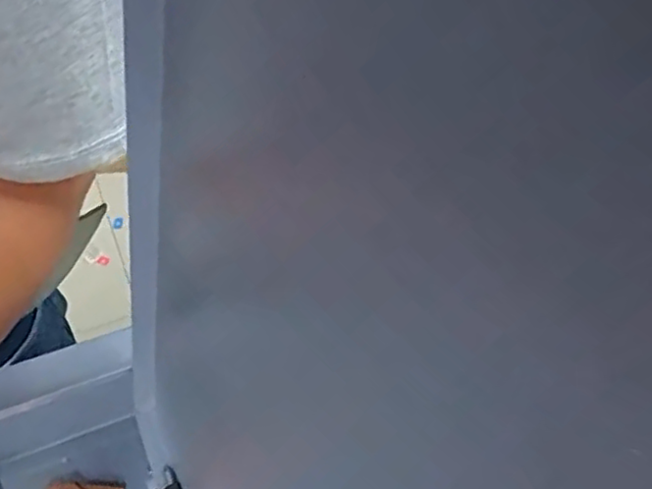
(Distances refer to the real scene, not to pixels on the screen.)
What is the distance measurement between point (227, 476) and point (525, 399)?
30.3 cm

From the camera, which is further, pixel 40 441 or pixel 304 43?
pixel 40 441

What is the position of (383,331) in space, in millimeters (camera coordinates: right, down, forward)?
(45, 69, 525)

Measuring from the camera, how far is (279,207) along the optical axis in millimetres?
520

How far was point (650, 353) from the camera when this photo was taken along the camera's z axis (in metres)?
0.39

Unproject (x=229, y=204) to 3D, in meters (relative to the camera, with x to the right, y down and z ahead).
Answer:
(-0.081, -0.033, 0.548)

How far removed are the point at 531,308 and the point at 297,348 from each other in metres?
0.22

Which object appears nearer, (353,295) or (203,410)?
(353,295)

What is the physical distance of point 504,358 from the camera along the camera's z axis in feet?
1.54

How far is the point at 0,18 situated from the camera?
0.671 ft

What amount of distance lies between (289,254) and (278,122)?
0.382 feet

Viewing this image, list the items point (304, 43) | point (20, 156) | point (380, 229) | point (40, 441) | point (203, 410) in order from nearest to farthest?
point (20, 156), point (304, 43), point (380, 229), point (40, 441), point (203, 410)

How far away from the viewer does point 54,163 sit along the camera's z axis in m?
0.27

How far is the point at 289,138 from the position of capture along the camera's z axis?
47.2cm

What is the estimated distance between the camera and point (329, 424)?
588 millimetres

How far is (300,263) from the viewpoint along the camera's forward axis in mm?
535

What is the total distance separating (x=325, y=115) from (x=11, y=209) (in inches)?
8.52

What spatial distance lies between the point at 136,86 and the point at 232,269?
36.0 cm

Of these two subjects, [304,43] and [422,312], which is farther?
[422,312]

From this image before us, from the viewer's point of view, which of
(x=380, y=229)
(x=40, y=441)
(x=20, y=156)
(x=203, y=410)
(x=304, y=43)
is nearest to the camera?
(x=20, y=156)

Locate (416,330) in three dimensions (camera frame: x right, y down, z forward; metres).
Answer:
(0.068, 0.065, 0.505)

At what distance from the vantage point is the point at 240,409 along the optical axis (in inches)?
24.17

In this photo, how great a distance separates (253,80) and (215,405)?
31.4cm
